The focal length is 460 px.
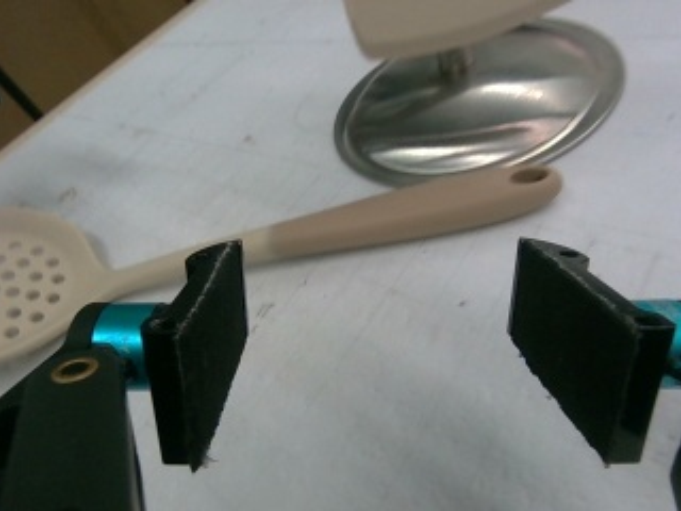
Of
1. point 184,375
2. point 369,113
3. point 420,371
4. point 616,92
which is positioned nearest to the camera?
point 184,375

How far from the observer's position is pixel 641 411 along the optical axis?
0.222 ft

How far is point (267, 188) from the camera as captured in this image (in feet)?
0.85

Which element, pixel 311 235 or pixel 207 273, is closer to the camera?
pixel 207 273

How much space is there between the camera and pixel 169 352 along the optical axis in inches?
2.60

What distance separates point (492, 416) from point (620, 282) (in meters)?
0.06

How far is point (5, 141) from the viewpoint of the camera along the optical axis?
1.61 metres

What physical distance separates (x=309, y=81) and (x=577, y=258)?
0.898ft

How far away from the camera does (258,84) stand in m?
0.35

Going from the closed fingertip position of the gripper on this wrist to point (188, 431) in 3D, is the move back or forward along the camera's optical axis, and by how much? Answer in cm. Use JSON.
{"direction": "back", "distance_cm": 4.4}

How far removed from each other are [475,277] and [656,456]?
0.08 meters

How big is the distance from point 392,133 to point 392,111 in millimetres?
17

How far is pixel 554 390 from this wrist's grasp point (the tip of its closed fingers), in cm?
4.6

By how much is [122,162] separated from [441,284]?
10.92 inches

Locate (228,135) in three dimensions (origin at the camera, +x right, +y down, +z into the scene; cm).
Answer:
(-7.7, -8.2, 31.5)

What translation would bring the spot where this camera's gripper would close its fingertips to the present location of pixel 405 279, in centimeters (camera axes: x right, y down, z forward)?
(1.9, 0.3, 7.3)

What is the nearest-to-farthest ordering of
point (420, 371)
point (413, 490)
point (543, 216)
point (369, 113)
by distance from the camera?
point (413, 490), point (420, 371), point (543, 216), point (369, 113)

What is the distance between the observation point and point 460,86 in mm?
235

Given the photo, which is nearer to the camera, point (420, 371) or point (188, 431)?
point (188, 431)

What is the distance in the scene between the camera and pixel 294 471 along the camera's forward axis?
0.15 meters

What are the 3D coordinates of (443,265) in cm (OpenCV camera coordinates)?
(4.1, 0.4, 18.3)

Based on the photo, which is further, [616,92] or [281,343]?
[616,92]

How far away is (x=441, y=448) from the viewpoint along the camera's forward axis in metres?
0.14

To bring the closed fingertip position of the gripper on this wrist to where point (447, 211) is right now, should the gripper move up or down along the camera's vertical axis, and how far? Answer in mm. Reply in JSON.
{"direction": "up", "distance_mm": 24}

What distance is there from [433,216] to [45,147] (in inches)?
16.06

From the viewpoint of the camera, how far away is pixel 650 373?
0.214ft

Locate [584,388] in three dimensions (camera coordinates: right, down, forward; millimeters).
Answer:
(40, 22, 76)
